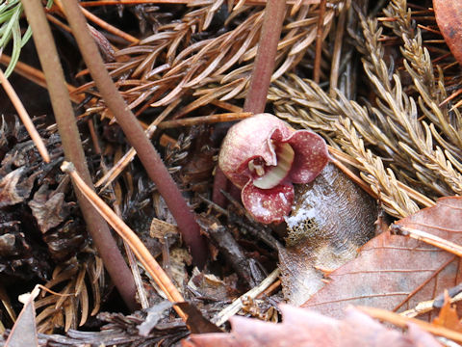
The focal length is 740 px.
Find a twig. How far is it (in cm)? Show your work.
Pixel: (128, 238)
Edge pixels: (64, 161), (186, 317)
Apparent size = √((186 - 64)² + (317 - 161)²) = 198 px
Real size ≈ 3.1 cm
Distance = focal length · real size / apparent size = 740 · 3.1 / 198 = 11.6 cm
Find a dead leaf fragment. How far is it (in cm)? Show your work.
Pixel: (323, 231)
Edge pixels: (289, 302), (349, 179)
Apparent size = √((349 - 289)² + (302 - 179)²) = 137 px
Real size ≈ 2.3 cm
Distance = focal length · real size / apparent size = 740 · 2.3 / 137 = 12.4 cm
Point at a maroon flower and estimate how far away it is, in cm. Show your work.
Pixel: (270, 163)
Edge pixels: (250, 213), (287, 123)
Apparent size = √((287 - 250)² + (213 - 123)²) = 97 px
Real size ≈ 1.6 cm
Distance = focal length · real size / apparent size = 740 · 1.6 / 97 = 12.2 cm
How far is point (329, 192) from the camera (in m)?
0.130
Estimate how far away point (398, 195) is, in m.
0.125
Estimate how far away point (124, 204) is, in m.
0.136
